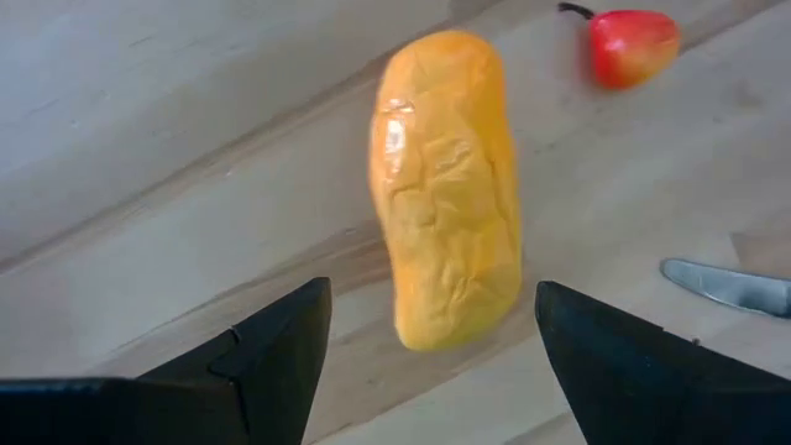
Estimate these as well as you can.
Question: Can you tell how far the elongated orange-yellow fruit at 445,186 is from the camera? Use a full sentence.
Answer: The depth of the elongated orange-yellow fruit at 445,186 is 5.1in.

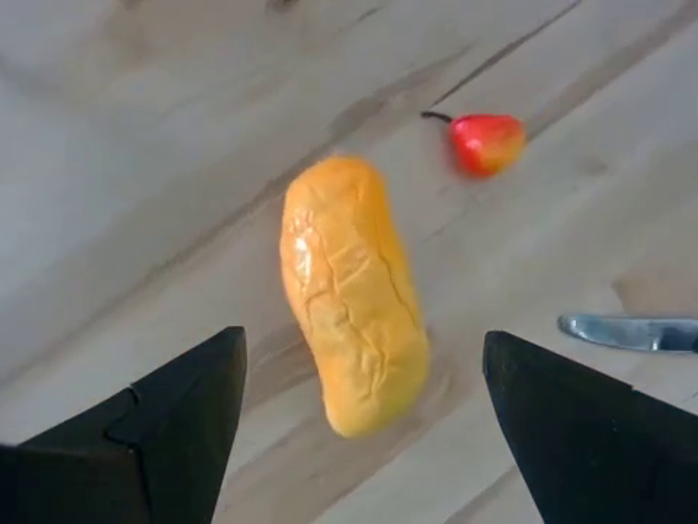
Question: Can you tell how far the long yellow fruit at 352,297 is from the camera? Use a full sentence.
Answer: The depth of the long yellow fruit at 352,297 is 7.2in.

